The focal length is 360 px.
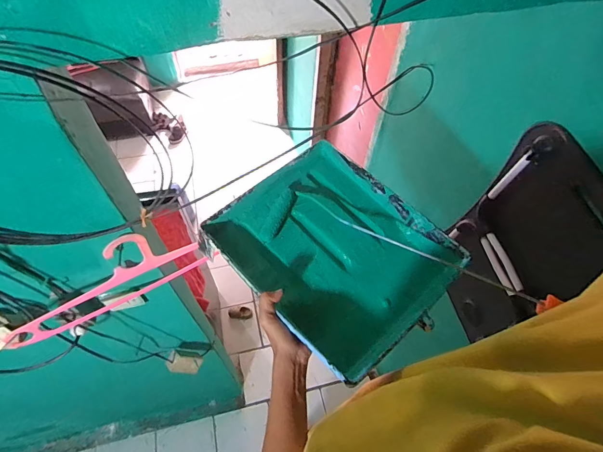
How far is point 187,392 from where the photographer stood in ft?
6.741

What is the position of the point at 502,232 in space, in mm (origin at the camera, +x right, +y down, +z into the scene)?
(464, 15, 832)

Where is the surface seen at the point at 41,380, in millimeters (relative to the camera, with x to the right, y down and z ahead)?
(-1366, 814, 1890)

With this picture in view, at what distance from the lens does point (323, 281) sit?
1.926ft

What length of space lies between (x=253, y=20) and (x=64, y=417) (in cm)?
233.2

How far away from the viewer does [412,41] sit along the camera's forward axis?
43.42 inches

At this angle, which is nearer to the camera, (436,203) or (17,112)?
(17,112)

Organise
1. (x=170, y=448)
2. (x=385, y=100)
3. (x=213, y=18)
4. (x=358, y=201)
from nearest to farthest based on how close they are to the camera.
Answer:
1. (x=213, y=18)
2. (x=358, y=201)
3. (x=385, y=100)
4. (x=170, y=448)

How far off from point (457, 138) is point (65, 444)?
2387 millimetres

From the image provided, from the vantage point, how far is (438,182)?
1163mm

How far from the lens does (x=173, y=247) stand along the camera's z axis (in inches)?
56.70

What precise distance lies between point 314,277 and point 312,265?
0.021m

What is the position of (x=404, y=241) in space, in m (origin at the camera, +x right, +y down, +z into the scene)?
(0.182, 0.028, 0.635)

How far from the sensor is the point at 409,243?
24.93 inches

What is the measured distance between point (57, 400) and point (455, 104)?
2.347 m

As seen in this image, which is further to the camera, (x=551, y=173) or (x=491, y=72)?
(x=491, y=72)

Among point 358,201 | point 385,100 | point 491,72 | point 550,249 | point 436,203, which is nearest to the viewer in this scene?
point 358,201

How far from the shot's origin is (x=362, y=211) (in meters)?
0.657

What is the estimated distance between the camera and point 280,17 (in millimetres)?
398

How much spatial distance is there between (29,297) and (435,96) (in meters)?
1.109

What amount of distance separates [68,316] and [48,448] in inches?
67.93

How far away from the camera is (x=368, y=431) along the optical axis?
31.3 cm

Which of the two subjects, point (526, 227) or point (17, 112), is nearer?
point (17, 112)
